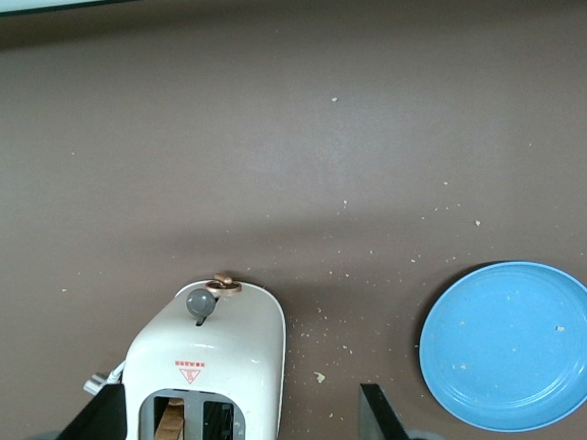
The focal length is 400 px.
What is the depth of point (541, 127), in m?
0.418
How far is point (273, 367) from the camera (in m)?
0.333
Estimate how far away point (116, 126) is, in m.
0.450
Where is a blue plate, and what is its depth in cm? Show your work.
Location: (506, 342)
Edge pixels: (505, 263), (505, 431)
Apparent size = 431 - 263 = 168 px
True size: about 19.6 cm
Depth = focal length * true size / apparent size = 400 * 19.6 / 168 = 46.7 cm
